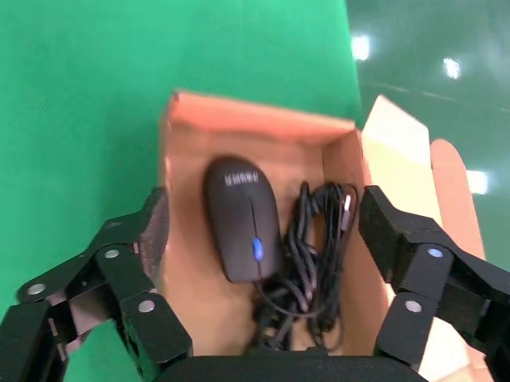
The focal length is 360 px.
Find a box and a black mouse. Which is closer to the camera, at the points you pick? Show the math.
Box: pixel (306, 147), depth ≈ 36.4 cm
Black mouse: pixel (237, 193), depth ≈ 28.7 cm
Compare the depths: 28.7 < 36.4
Answer: black mouse
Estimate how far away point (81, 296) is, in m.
0.098
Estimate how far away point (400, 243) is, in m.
0.118
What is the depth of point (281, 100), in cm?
37.8
